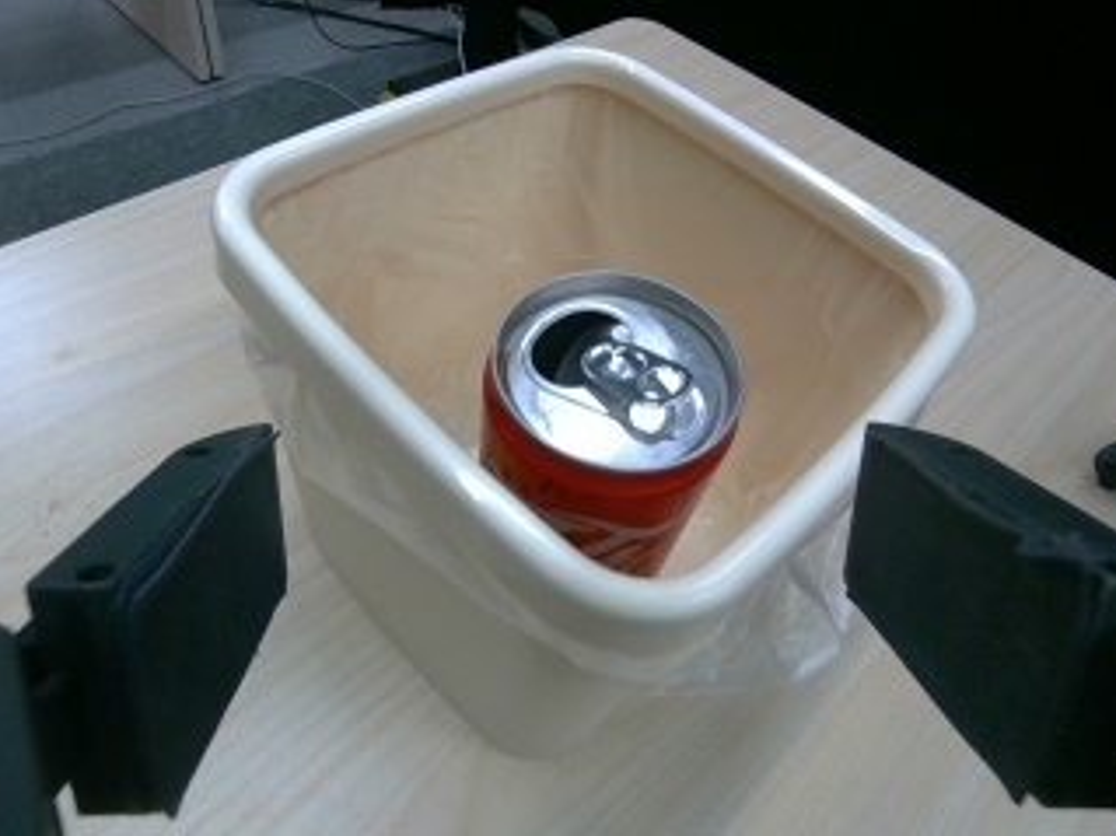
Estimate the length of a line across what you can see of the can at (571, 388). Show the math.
Physical span ≈ 5.2 cm
Edges: (493, 345), (713, 467)
Span in the image = √((713 − 493)² + (467 − 345)²) = 252 px
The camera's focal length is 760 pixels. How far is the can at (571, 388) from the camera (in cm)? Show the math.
Distance from the camera = focal length × physical span / span in the image = 760 × 5.2 / 252 = 15.7 cm
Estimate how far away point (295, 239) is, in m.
0.21
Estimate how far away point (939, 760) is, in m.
0.27
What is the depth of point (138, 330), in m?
0.35
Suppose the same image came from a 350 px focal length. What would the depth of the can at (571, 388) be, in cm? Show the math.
Distance from the camera = focal length × physical span / span in the image = 350 × 5.2 / 252 = 7.2 cm
